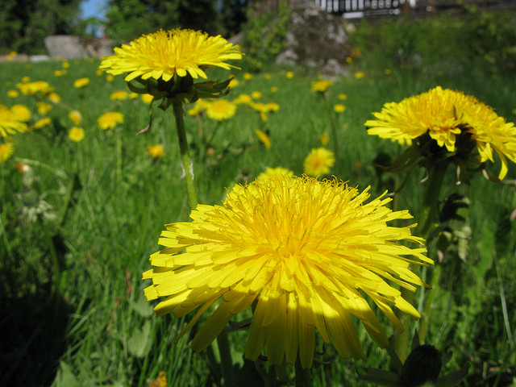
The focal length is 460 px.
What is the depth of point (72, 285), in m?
0.244
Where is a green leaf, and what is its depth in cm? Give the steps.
Pixel: (140, 341)
Opposite edges: (134, 355), (148, 321)
Size in pixels = √((148 - 134)² + (355 - 321)²) = 37 px
Actual size ≈ 1.6 cm
Distance from the camera = focal length × actual size / size in pixels = 460 × 1.6 / 37 = 19.9 cm
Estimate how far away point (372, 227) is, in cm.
14.4
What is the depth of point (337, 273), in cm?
13.3
